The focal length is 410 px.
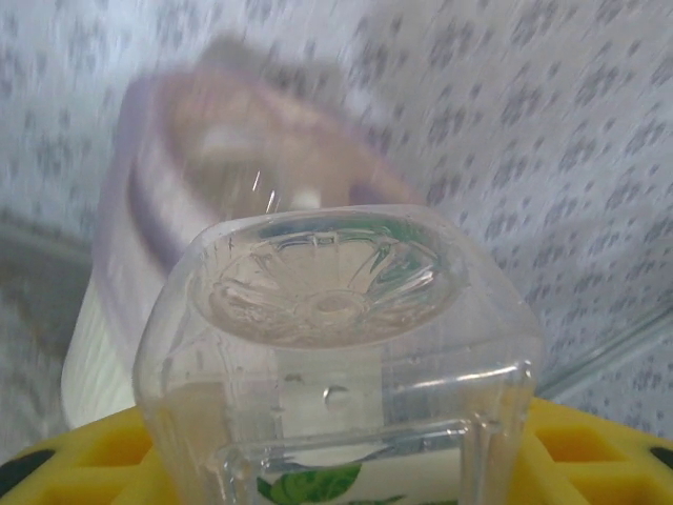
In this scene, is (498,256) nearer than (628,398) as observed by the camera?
Yes

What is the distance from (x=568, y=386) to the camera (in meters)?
0.847

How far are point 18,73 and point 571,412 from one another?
1.668ft

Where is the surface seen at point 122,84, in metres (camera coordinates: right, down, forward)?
(-0.217, -0.167, 0.405)

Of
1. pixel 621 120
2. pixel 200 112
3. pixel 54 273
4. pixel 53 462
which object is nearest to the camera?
pixel 53 462

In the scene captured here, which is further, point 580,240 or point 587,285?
point 587,285

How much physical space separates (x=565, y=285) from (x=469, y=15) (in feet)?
1.554

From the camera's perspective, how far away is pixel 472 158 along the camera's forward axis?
0.505 meters

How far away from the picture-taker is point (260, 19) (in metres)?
0.383

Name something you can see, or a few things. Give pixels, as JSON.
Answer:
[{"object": "bottle", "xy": [337, 347]}]

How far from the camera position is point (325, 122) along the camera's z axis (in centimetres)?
40.9

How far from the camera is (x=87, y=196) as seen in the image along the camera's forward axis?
0.477m

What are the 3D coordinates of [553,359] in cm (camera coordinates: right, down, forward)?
(42.9, 21.5, 82.9)

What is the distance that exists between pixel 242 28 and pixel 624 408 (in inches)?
34.64

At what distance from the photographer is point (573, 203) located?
57.1 cm

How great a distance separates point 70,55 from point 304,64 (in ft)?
0.717

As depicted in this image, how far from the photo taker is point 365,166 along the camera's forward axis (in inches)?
16.58

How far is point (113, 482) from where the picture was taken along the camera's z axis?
2.27 inches
